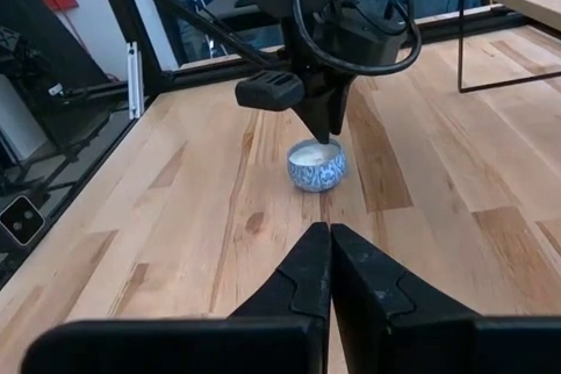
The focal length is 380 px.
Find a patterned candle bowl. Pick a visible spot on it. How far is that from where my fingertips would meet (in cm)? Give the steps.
Where the fingertips would meet: at (335, 237), depth ≈ 10.9 cm
Patterned candle bowl: at (316, 160), depth ≈ 39.3 cm
Forward = object depth − fingertip depth = 39.3 − 10.9 = 28.4 cm
Right of the fingertips ≈ 0.8 cm
Down from the fingertips ≈ -3.1 cm
Straight-line distance = √(forward² + right² + down²) = √(28.4² + 0.8² + (-3.1)²) = 28.6 cm
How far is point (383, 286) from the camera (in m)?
0.068
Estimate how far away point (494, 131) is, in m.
0.426
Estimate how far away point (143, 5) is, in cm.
71.9
